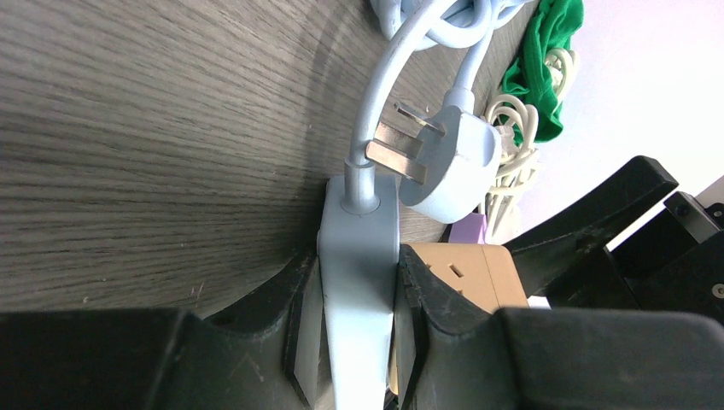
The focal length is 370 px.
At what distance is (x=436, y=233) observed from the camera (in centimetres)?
37.3

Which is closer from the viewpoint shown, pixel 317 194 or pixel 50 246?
pixel 50 246

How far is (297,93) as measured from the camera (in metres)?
0.114

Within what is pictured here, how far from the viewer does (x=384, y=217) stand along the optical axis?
0.408 ft

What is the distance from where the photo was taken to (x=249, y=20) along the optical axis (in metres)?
0.090

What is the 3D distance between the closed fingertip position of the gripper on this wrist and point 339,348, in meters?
0.041

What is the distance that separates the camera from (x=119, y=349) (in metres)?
0.032

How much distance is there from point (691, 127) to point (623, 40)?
0.178 meters

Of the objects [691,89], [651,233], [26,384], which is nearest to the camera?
[26,384]

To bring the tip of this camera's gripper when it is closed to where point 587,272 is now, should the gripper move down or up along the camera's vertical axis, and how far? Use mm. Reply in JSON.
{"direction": "down", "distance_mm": 19}

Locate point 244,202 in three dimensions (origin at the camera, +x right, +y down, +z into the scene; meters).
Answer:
(-0.035, -0.002, 0.111)

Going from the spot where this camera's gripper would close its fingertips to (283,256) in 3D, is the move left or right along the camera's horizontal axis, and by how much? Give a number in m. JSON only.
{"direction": "left", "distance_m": 0.027}

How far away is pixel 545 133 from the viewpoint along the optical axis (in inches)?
15.87

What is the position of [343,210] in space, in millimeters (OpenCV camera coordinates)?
(-6, 1, 125)

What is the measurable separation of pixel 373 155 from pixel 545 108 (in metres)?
0.332

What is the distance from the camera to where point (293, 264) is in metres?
0.116

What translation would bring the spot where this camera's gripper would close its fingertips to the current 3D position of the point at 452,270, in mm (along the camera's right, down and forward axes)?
(43, 10, 14)

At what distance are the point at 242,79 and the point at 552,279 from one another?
0.666 ft

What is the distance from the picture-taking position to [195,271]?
104 millimetres

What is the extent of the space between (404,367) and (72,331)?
3.05 inches

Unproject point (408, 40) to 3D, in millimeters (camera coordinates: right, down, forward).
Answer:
(14, -48, 107)

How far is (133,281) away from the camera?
0.287 feet

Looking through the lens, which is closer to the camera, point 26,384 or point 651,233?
point 26,384

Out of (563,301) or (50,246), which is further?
(563,301)

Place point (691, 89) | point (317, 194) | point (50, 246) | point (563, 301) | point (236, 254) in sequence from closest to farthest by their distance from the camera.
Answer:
point (50, 246)
point (236, 254)
point (317, 194)
point (563, 301)
point (691, 89)

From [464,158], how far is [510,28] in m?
0.289

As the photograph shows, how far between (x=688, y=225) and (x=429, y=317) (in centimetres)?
17.3
